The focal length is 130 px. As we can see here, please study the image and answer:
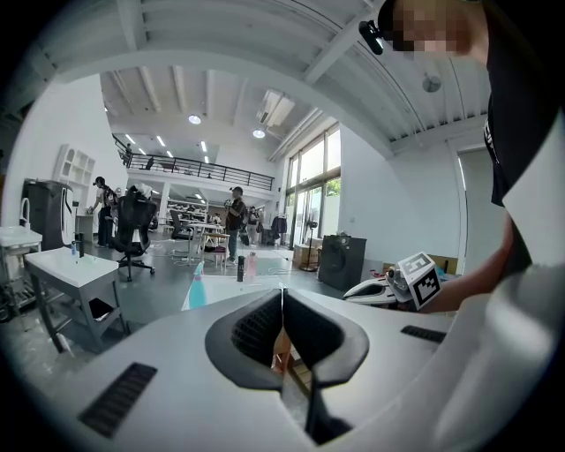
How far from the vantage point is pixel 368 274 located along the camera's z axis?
232.5 centimetres

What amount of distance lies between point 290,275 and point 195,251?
2.566 metres

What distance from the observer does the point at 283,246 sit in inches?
242.12

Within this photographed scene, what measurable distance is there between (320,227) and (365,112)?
327.0cm

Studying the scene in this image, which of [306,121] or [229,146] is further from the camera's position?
[229,146]

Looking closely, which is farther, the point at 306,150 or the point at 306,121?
the point at 306,150

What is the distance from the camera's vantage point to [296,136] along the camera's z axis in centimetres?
522.2

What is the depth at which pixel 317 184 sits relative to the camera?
14.991ft

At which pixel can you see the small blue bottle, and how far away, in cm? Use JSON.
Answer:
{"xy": [196, 287], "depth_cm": 50.4}

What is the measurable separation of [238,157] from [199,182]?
2444mm

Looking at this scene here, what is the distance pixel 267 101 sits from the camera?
4.010 meters

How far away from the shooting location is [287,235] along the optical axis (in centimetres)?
624.6

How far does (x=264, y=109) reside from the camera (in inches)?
163.92

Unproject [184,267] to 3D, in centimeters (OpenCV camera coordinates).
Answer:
(-173.4, 77.9, 201.7)

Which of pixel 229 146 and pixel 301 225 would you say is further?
pixel 229 146

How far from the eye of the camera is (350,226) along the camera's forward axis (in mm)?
2903

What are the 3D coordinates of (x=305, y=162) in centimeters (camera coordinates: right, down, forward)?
(98.5, -269.9, 554.4)

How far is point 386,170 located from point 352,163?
923 millimetres
